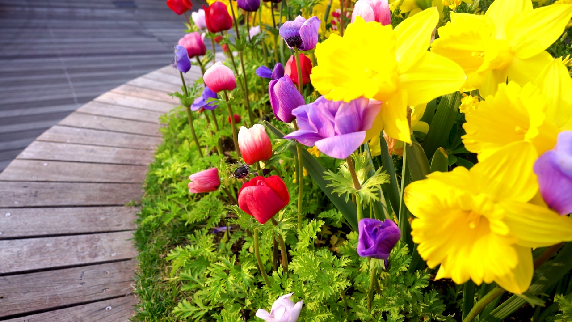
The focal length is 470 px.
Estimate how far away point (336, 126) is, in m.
0.312
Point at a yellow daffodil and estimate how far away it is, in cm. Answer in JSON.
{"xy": [385, 69], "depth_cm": 30.2}
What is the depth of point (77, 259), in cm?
71.3
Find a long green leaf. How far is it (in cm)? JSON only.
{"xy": [320, 180], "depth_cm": 47.2}
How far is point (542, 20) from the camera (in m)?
0.322
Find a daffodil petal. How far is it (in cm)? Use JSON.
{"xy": [508, 172], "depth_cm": 26.5}
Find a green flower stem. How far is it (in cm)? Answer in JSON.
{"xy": [300, 179], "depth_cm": 49.8}
